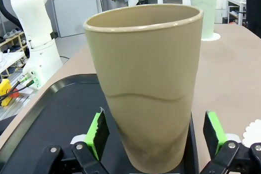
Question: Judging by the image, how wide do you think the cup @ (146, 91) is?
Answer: Around 6.8 centimeters.

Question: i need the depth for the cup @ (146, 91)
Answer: Around 10.9 centimeters.

